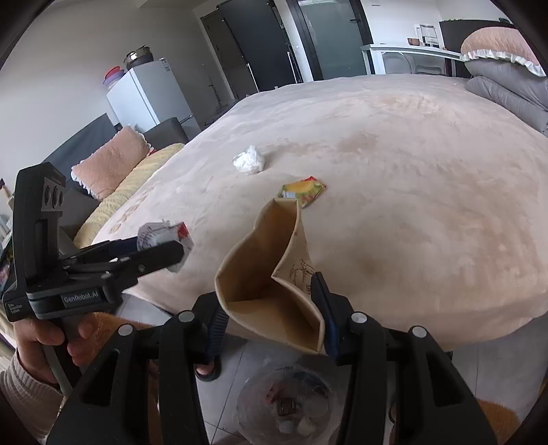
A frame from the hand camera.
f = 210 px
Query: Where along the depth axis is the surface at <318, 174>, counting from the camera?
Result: 33.7 cm
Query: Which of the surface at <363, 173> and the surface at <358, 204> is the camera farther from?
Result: The surface at <363, 173>
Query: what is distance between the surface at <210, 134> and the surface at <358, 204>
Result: 72.7 cm
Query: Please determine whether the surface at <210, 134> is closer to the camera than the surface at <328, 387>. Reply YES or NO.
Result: NO
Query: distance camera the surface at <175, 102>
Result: 158.8 cm
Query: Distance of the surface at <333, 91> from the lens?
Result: 71.8 cm
